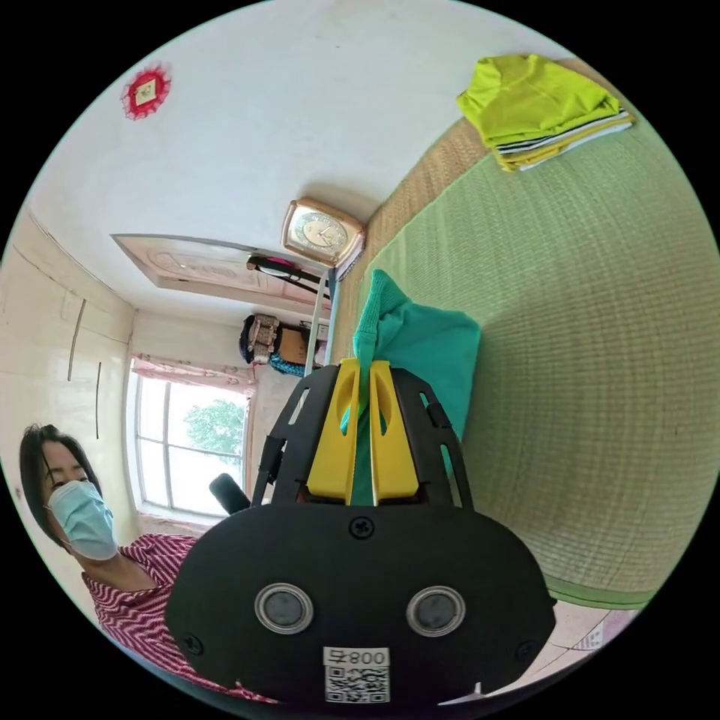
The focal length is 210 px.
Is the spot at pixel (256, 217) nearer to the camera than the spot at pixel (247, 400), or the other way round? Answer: spot at pixel (256, 217)
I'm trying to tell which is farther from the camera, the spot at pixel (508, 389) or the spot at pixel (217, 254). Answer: spot at pixel (217, 254)
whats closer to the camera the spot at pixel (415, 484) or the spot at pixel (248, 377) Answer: spot at pixel (415, 484)
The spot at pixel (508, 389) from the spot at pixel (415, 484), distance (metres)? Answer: 0.266
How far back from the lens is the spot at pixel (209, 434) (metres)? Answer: 2.570
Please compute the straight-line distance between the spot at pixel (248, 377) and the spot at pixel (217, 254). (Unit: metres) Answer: 1.862
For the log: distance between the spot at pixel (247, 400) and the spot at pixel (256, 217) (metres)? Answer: 2.505
